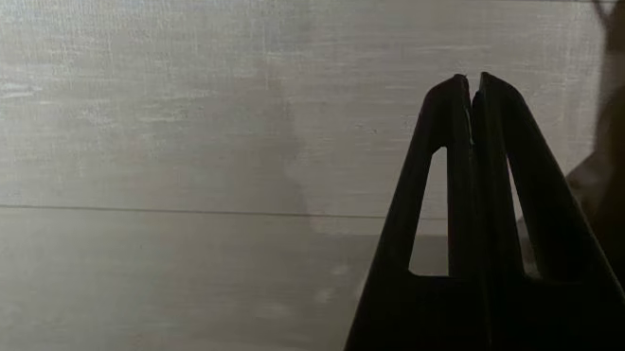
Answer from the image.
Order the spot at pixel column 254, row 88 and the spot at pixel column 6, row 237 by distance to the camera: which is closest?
the spot at pixel column 254, row 88
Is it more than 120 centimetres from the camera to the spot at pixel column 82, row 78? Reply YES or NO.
NO
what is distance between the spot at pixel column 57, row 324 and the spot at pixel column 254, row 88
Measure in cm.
around 32.5 centimetres
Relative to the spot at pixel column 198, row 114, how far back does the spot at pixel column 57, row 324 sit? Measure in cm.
around 12.4 centimetres
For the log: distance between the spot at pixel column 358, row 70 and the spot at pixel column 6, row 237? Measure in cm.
around 37.0 centimetres
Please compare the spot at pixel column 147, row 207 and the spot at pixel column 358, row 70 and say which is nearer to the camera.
the spot at pixel column 358, row 70
